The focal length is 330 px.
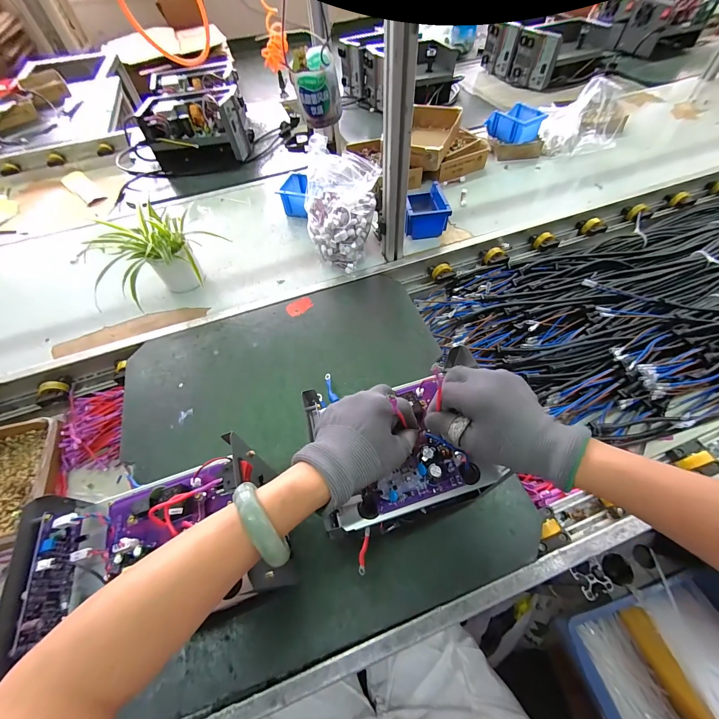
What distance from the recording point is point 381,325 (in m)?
0.657

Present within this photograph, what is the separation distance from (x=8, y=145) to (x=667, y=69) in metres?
2.582

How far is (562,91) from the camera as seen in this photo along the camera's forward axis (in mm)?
1249

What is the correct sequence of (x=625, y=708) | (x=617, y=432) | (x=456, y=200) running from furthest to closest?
1. (x=456, y=200)
2. (x=617, y=432)
3. (x=625, y=708)

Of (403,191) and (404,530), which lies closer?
(404,530)

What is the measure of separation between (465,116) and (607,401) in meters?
1.246

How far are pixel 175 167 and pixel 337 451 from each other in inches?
47.36

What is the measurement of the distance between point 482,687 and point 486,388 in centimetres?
46.5

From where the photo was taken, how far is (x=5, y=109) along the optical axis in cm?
133.1

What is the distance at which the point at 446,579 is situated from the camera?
1.407ft

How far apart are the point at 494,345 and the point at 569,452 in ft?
1.420

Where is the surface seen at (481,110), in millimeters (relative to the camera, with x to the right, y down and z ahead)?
(480, -978, 1279)

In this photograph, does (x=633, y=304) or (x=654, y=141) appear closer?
(x=633, y=304)

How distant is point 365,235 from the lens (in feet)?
2.358

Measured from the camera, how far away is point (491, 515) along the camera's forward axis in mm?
453

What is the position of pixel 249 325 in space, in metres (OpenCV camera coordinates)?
(-0.232, -0.072, 0.689)

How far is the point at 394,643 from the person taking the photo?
0.395m

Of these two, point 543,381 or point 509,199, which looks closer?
point 543,381

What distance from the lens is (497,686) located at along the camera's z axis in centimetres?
47.4

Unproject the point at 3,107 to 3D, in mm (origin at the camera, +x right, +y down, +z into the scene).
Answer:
(-1468, -1038, 1339)

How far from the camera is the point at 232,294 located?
0.745 metres

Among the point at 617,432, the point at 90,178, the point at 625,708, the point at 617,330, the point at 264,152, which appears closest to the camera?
the point at 625,708

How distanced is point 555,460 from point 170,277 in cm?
79.3
